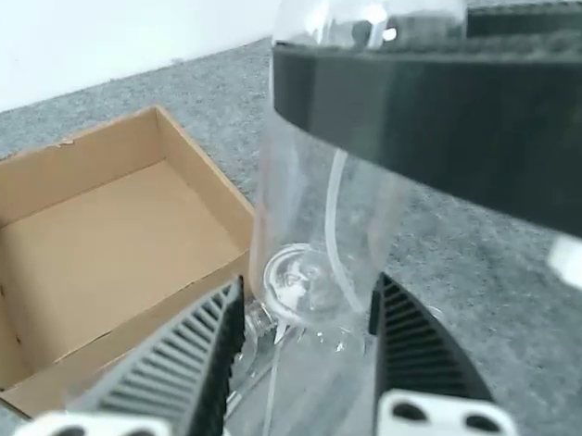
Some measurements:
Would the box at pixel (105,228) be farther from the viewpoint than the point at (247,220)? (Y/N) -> Y.
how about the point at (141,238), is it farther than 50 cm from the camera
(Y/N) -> N.
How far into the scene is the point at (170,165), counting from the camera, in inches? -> 13.6 in.
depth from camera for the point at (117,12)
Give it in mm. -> 390 mm.
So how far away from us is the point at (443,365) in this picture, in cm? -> 8.8 cm.
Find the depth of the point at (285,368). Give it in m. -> 0.242 m.
